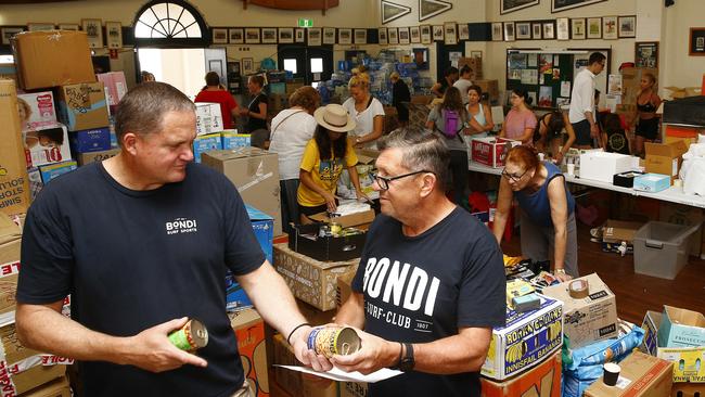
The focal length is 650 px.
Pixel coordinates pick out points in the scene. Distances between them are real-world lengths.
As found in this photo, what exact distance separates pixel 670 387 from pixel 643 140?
5.62m

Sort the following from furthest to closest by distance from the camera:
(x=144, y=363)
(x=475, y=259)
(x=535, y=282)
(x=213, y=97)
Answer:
(x=213, y=97) → (x=535, y=282) → (x=475, y=259) → (x=144, y=363)

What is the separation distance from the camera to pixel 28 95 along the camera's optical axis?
176 inches

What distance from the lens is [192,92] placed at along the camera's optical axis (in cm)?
1431

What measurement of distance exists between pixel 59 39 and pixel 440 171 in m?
3.59

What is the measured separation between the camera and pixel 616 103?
30.3 ft

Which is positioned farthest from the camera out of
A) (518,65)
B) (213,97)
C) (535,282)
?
(518,65)

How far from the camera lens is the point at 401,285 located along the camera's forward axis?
200cm

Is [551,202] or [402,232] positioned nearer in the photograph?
[402,232]

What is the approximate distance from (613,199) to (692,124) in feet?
4.32

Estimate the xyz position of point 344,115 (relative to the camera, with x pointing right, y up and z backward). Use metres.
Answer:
(-0.06, 0.60, -4.70)

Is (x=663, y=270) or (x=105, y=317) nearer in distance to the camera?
(x=105, y=317)

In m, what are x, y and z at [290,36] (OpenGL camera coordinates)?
(-1.22, 3.18, -12.74)

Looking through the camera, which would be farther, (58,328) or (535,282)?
(535,282)

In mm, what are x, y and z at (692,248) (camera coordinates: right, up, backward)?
(3206, -476, -6133)

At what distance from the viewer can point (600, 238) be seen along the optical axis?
6.73m

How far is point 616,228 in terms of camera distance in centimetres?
650

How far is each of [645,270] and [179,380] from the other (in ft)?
16.6

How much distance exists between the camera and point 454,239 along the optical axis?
6.50 feet

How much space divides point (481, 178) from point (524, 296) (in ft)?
15.7

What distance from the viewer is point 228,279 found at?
3547 millimetres

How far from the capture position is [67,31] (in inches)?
184

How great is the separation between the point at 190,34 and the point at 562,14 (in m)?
6.30
